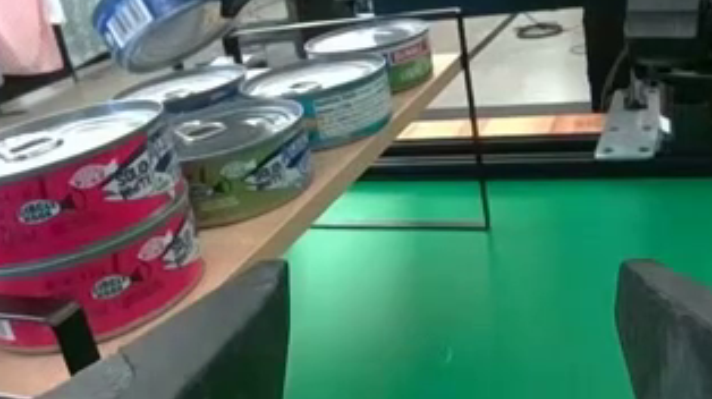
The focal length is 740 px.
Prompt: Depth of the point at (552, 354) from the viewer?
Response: Roughly 43.5 centimeters from the viewpoint.

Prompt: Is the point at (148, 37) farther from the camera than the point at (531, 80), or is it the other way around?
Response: The point at (531, 80) is the more distant one.

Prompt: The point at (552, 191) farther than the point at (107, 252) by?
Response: Something like 39.1 centimeters.

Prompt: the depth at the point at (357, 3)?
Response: Maybe 105.7 centimeters.

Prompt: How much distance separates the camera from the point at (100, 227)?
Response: 24.1 centimeters from the camera.

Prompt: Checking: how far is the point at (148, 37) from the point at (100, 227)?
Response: About 19.1 centimeters apart.

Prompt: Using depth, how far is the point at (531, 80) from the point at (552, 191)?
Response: About 281.0 centimeters.

